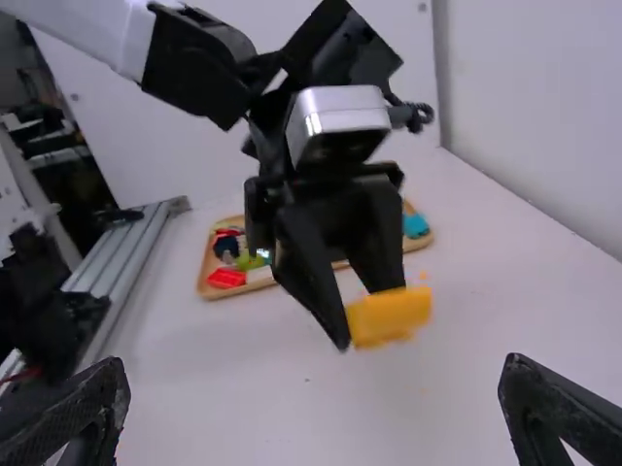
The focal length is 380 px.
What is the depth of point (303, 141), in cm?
17.1
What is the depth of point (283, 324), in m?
0.49
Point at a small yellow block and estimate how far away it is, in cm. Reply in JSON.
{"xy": [387, 316], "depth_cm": 16.4}
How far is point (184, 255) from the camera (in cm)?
71.5
